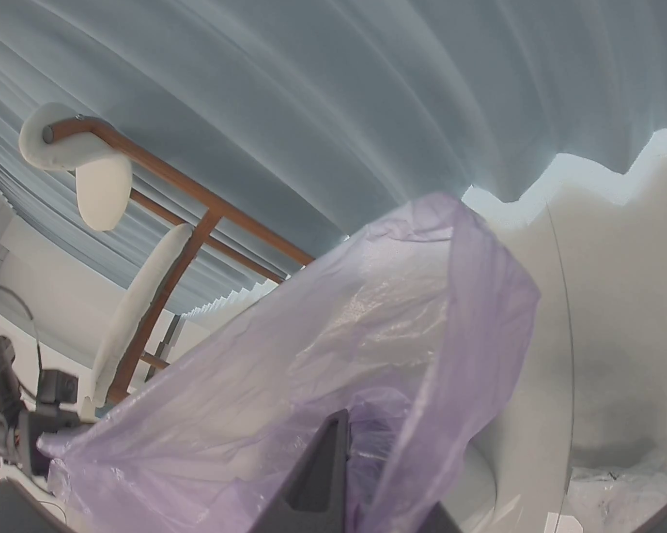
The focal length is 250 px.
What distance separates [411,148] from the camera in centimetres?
39.0

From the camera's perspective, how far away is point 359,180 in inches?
21.52

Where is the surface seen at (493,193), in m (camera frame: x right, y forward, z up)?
(0.303, 0.418, 0.145)

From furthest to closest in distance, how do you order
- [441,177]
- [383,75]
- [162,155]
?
[162,155] > [441,177] > [383,75]

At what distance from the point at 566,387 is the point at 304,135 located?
0.595 meters

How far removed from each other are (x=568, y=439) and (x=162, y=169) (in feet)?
2.262

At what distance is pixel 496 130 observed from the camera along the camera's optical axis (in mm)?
304

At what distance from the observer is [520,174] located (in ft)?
1.126

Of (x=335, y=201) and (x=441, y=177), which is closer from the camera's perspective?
(x=441, y=177)

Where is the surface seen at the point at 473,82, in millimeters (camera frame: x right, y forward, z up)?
(178, 261, 248)

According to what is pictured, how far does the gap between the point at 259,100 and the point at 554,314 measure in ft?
1.986

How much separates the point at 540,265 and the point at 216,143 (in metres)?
0.708

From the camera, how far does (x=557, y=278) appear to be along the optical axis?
11.33 inches

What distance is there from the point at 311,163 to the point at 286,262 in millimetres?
429

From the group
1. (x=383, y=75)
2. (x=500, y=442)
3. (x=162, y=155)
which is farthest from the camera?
(x=162, y=155)

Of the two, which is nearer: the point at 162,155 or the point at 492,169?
the point at 492,169

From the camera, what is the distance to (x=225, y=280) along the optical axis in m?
1.195

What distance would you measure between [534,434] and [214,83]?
730 mm

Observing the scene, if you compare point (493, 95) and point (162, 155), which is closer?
point (493, 95)

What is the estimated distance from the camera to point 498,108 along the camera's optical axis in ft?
0.895

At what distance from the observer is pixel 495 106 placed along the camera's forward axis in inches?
10.75

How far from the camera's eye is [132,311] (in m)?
0.317

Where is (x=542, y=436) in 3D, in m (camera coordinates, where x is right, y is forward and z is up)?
(0.251, 0.201, -0.204)
